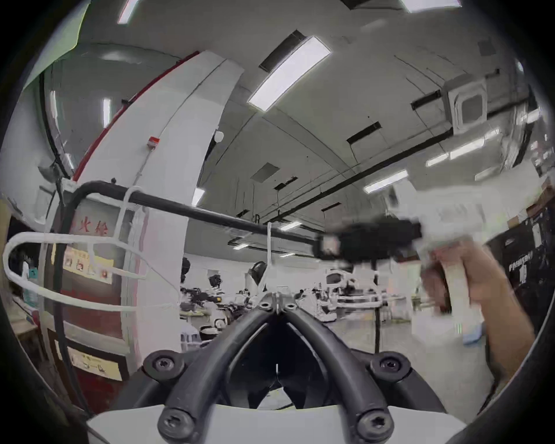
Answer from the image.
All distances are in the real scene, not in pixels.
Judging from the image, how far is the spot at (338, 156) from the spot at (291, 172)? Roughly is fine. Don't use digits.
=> one hundred thirty-six centimetres
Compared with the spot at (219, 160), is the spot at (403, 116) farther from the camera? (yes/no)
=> no
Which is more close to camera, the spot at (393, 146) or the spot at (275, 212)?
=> the spot at (393, 146)
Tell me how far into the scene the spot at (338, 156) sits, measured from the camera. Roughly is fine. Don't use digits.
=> three hundred ninety-three centimetres
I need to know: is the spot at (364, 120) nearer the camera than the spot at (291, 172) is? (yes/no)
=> yes
